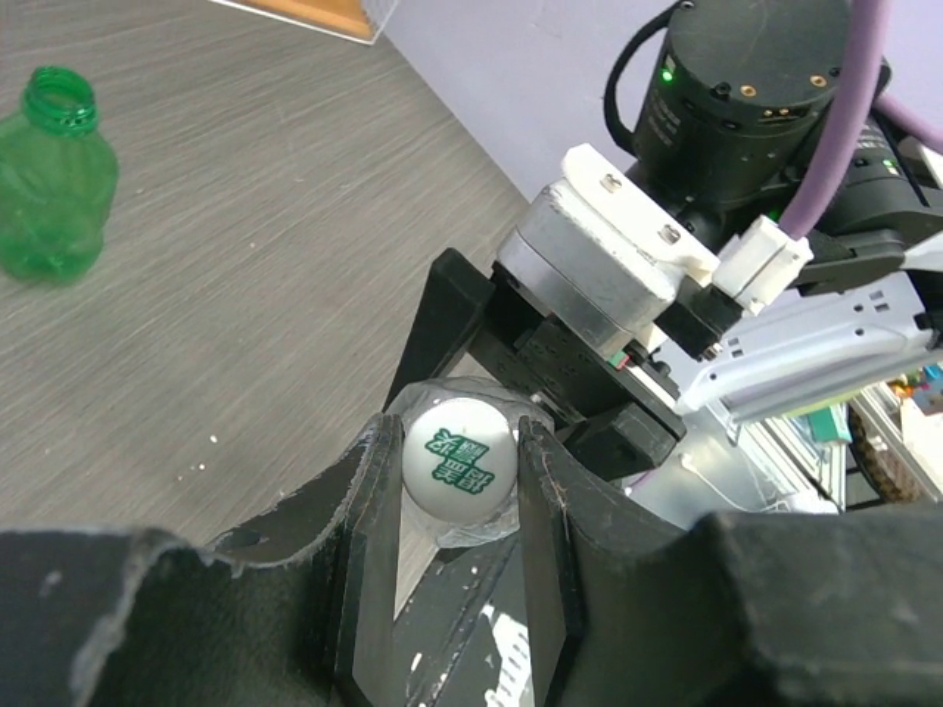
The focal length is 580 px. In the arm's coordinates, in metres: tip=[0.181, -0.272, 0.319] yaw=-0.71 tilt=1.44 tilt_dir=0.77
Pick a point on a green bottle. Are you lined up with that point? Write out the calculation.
Green bottle: pixel (56, 162)
Spot straight below the gripper: (186, 588)
Error right in the picture ≈ -0.133 m
Error up in the picture ≈ 0.180 m
Picture right, in the arm's axes = (cos(yaw), sin(yaw)) = (cos(-0.71), sin(-0.71)) = (0.758, -0.652)
Picture up, in the arm's axes = (-sin(yaw), cos(yaw)) = (0.652, 0.758)
Move = error right · picture right + error up · picture up = -0.133 · (0.758, -0.652) + 0.180 · (0.652, 0.758) = (0.017, 0.223) m
Goal = tip + move = (0.181, -0.272) + (0.017, 0.223) = (0.198, -0.049) m
Length of the move = √(0.017² + 0.223²) = 0.224 m
Lined up (within 0.02 m)? 0.224 ≥ 0.02, so no
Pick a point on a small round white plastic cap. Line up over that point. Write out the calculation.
Small round white plastic cap: pixel (460, 448)
Spot straight below the gripper: (186, 588)
Error right in the picture ≈ -0.009 m, after correcting for the viewing angle (in raw pixels, the point is right of the landing spot)
Error up in the picture ≈ -0.012 m, after correcting for the viewing angle (in raw pixels, the point is above the landing spot)
Picture right, in the arm's axes = (cos(yaw), sin(yaw)) = (cos(-0.71), sin(-0.71)) = (0.758, -0.652)
Picture up, in the arm's axes = (-sin(yaw), cos(yaw)) = (0.652, 0.758)
Move = error right · picture right + error up · picture up = -0.009 · (0.758, -0.652) + (-0.012) · (0.652, 0.758) = (-0.015, -0.003) m
Goal = tip + move = (0.181, -0.272) + (-0.015, -0.003) = (0.166, -0.275) m
Length of the move = √((-0.015)² + (-0.003)²) = 0.015 m
Lined up before moving (within 0.02 m)? 0.015 < 0.02, so yes
